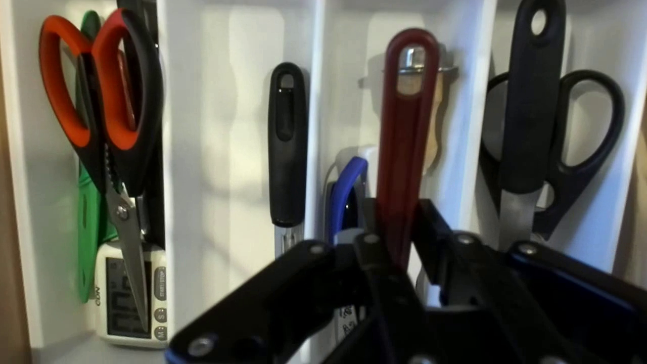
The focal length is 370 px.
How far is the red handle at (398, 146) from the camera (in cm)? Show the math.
True span ≈ 1.8 cm
Edges: (379, 145), (425, 149)
Span in pixels = sqrt((425 - 379)^2 + (149 - 145)^2) = 46 px
Distance = focal length * true span / span in pixels = 370 * 1.8 / 46 = 14.5 cm
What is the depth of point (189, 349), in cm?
8.0
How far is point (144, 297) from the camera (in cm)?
27.2
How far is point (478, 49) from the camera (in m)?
0.214
